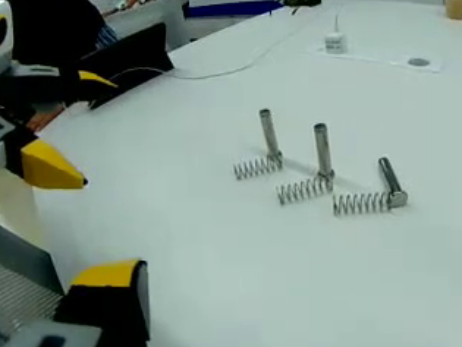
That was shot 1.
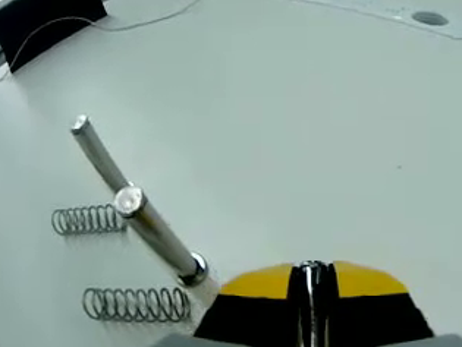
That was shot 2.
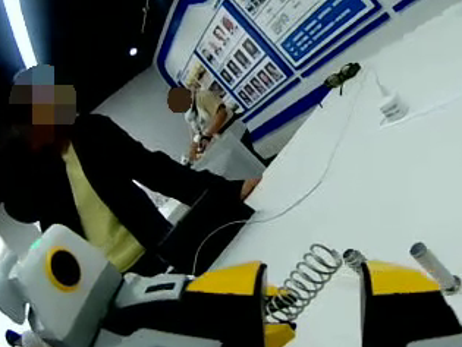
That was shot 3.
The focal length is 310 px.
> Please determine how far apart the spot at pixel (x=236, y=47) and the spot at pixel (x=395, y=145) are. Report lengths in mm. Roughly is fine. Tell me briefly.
Looks like 3163 mm.
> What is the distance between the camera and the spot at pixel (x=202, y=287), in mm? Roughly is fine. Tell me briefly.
About 84 mm from the camera.
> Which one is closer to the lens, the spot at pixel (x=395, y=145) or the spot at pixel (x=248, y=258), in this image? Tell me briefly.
Pretty sure it's the spot at pixel (x=395, y=145).
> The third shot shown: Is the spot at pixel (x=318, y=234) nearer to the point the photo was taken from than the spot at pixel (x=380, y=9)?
yes
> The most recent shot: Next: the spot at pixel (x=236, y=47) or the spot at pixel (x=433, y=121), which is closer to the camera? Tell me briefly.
The spot at pixel (x=433, y=121), it seems.
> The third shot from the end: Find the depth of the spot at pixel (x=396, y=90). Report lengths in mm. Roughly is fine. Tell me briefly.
383 mm.
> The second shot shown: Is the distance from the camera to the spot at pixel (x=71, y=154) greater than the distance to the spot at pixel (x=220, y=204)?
yes
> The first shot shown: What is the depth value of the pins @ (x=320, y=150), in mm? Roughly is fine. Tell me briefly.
It's roughly 271 mm from the lens.
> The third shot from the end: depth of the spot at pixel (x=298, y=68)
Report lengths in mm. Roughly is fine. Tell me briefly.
Around 526 mm.
